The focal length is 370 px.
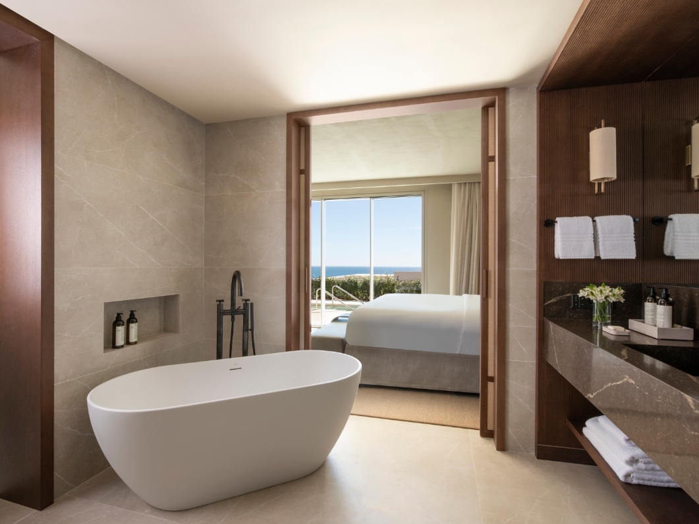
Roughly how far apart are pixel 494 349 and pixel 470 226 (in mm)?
4140

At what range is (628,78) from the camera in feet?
6.54

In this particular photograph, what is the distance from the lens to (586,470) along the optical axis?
6.96ft

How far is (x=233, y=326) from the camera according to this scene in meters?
2.68

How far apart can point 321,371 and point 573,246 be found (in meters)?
1.72

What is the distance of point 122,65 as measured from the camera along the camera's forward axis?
2.16 m

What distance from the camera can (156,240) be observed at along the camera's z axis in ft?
8.32

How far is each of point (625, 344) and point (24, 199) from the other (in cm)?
289

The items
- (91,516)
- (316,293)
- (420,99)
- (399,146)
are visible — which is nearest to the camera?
(91,516)

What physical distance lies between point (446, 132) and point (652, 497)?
3.33 metres

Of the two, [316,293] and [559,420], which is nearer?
[559,420]

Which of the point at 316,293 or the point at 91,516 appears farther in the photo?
the point at 316,293

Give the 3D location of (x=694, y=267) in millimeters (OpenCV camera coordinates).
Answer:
(1553, 27, 1640)

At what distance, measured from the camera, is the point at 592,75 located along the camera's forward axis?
2010mm

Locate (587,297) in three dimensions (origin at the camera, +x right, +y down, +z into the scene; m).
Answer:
(1.40, 0.21, 2.14)

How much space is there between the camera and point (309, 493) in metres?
1.93

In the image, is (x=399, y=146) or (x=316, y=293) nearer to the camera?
(x=399, y=146)

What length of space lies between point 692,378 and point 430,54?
71.6 inches

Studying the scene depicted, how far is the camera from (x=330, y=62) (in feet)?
6.85

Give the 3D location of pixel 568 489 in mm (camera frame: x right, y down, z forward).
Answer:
(1173, 1214, 1952)

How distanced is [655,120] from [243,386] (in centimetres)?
273

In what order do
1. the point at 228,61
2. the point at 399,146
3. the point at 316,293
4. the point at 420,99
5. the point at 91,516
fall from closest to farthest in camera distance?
1. the point at 91,516
2. the point at 228,61
3. the point at 420,99
4. the point at 399,146
5. the point at 316,293

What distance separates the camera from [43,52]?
6.00 ft
